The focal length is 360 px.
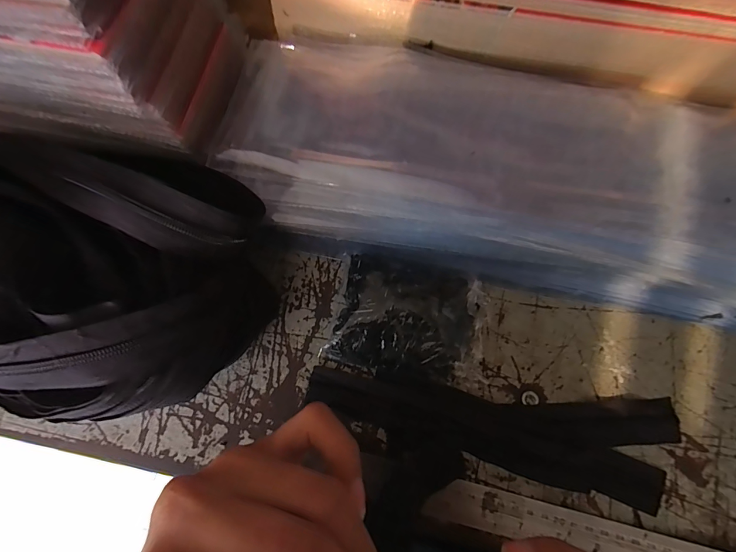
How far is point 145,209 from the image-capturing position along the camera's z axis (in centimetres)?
19.2

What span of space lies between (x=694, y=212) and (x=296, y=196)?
27.4 cm

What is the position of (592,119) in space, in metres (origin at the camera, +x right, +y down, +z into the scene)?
(0.166, -0.116, 0.267)

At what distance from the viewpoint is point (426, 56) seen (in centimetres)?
29.0

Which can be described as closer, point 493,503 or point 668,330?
point 493,503

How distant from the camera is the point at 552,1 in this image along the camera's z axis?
0.26 m

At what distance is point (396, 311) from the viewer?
25.5 cm

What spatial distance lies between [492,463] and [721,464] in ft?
0.53

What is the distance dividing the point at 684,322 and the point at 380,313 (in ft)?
0.78

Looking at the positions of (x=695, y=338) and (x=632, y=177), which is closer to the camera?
(x=632, y=177)

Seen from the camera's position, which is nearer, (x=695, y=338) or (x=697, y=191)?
(x=697, y=191)

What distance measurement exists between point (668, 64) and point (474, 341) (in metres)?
0.26

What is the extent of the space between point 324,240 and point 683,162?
272mm

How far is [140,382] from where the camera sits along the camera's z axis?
6.87 inches

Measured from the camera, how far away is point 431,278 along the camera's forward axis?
0.27 metres

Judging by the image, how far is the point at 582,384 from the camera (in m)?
0.27

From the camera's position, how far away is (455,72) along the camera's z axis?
28.4 centimetres

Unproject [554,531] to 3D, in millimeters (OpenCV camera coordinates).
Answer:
(125, 171, 242)

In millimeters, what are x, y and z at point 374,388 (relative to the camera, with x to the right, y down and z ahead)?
(5, 85, 272)

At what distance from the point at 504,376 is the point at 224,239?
0.22m

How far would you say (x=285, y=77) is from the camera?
0.939 feet
